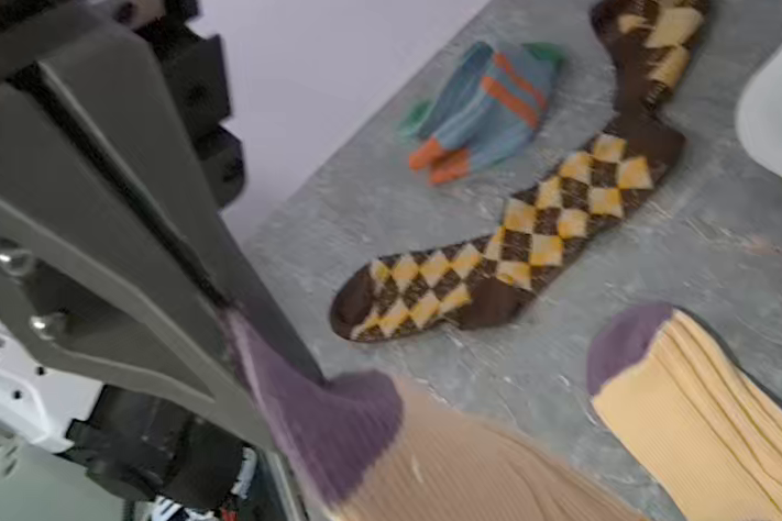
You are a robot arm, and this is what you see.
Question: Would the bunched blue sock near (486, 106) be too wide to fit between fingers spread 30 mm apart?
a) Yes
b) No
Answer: a

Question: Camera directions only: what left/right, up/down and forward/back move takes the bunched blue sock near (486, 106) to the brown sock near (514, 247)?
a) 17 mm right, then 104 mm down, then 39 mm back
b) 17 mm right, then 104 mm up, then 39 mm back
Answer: a

